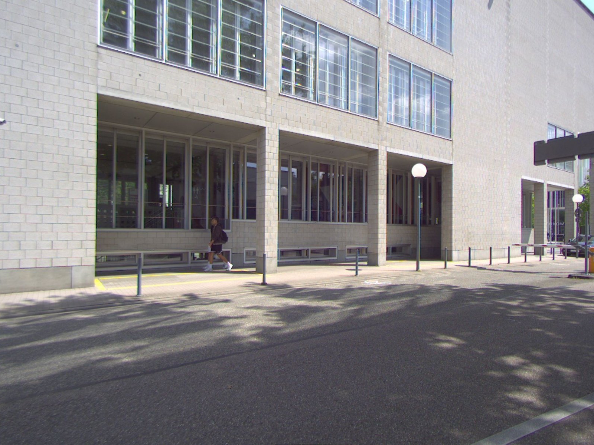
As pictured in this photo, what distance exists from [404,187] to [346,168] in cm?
518

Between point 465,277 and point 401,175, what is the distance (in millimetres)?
11062

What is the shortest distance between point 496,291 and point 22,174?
11.1 meters

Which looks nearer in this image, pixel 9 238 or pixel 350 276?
pixel 9 238

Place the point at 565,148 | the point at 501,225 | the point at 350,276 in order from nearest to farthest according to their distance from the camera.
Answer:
the point at 350,276, the point at 565,148, the point at 501,225

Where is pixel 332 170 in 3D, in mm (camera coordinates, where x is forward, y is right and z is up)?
(17754, 1764, 2445)

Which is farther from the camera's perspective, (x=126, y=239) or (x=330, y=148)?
(x=330, y=148)

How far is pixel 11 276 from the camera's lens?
28.2ft

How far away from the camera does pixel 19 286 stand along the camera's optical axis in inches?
332

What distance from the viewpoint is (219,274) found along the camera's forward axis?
1050cm

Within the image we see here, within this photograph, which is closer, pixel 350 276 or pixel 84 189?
pixel 84 189

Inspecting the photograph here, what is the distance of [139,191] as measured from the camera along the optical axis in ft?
41.2

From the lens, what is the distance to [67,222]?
9160mm

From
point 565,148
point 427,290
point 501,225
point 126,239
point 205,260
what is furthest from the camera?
point 501,225

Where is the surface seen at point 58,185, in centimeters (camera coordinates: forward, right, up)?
(906, -573, 84)

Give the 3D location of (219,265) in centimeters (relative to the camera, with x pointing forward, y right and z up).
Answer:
(1282, -267, -144)

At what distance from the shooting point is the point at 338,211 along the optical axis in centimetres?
1804

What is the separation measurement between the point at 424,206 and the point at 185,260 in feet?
48.6

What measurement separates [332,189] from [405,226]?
5.11m

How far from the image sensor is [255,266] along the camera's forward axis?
41.3 ft

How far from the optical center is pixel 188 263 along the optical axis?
1318 cm

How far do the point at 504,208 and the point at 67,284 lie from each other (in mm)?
21977

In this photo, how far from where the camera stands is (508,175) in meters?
21.8
